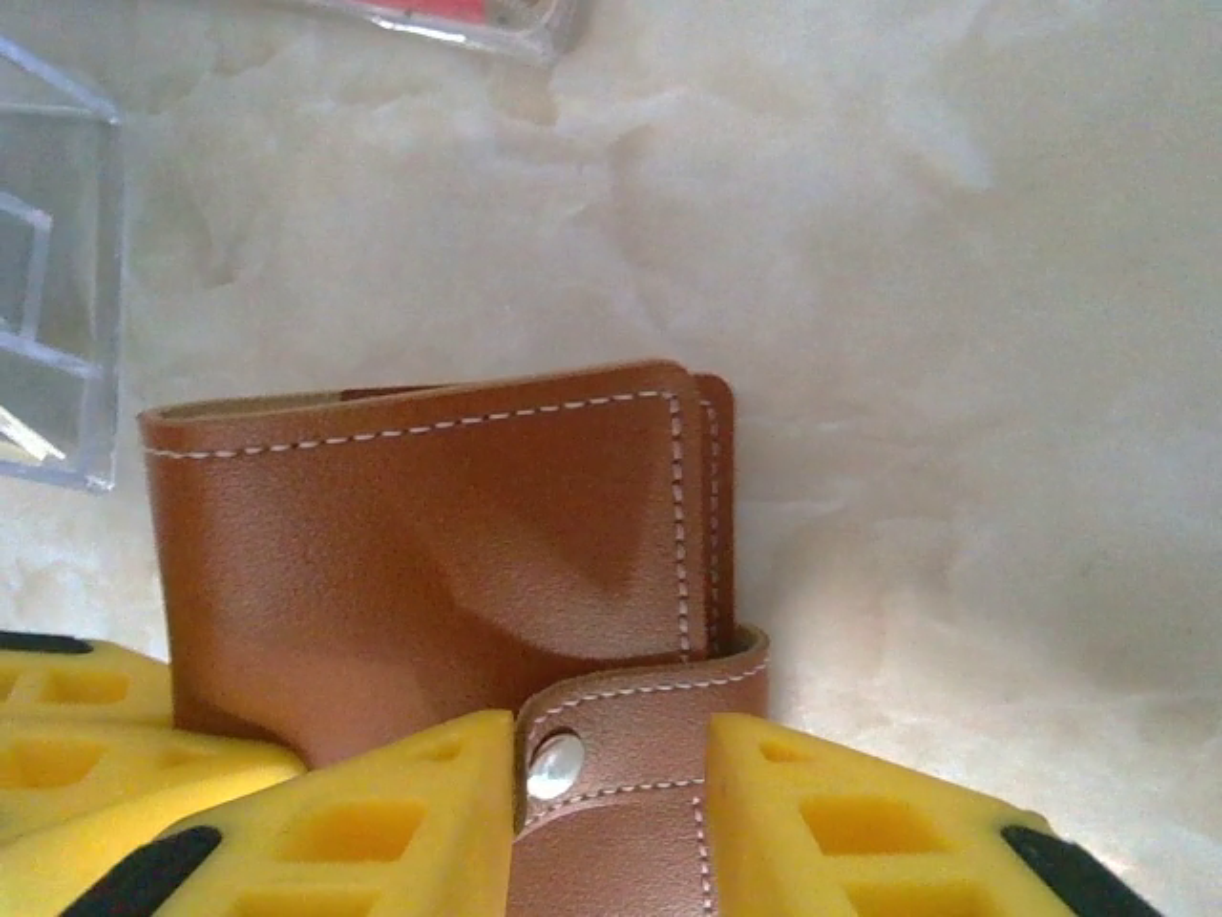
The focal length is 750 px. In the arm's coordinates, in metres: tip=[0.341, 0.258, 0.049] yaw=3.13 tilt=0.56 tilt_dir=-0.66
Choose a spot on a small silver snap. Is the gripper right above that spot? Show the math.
Small silver snap: at (554, 772)
Where the gripper would land: (643, 723)
Error right in the image ≈ -0.010 m
Error up in the image ≈ -0.005 m
Image right, in the arm's axes = (cos(yaw), sin(yaw)) = (cos(3.13), sin(3.13)) = (-1.000, 0.012)
Image up, in the arm's axes = (-sin(yaw), cos(yaw)) = (-0.012, -1.000)
Move = error right × image right + error up × image up = -0.010 × (-1.000, 0.012) + (-0.005) × (-0.012, -1.000) = (0.010, 0.005) m
Goal = tip + move = (0.341, 0.258) + (0.010, 0.005) = (0.351, 0.263) m
Length of the move = √(0.010² + 0.005²) = 0.011 m
Lined up (within 0.02 m)? 0.011 < 0.02, so yes
